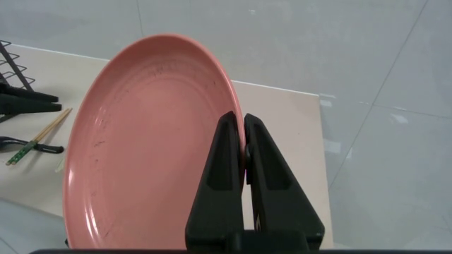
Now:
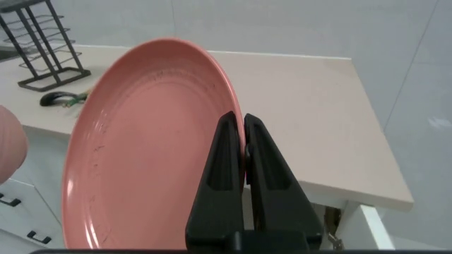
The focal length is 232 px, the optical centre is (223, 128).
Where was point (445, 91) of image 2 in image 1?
[399, 131]
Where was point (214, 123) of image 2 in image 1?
moved
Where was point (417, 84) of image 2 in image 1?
[375, 123]
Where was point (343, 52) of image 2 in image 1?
[310, 87]
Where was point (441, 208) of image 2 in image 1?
[387, 224]
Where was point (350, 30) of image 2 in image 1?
[318, 68]
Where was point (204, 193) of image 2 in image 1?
on the gripper
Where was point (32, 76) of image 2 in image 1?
out of view
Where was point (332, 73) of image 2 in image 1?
[294, 119]
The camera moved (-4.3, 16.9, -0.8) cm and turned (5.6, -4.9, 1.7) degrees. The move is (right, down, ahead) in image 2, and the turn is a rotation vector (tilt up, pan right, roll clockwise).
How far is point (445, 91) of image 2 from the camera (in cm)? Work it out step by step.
Same point in image 1: (399, 131)
Lens distortion: small
Corrected for the turn = (399, 131) rotated by (-5.6, 4.9, -1.7) degrees = (434, 149)
Disparity in y = 149 − 91 = 58 px
Pixels from centre = 149 − 128 = 21 px
Depth = (focal length × move down − pixels from centre × move ahead) ÷ disparity = (232 × 16.9 − 21 × (-0.8)) ÷ 58 = (3920.8 − (-16.8)) ÷ 58 = 3937.6 ÷ 58 = 67.9 cm
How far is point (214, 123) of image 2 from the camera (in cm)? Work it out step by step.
Same point in image 1: it moved, so can't triangulate
Estimated depth ≈ 13.3 cm
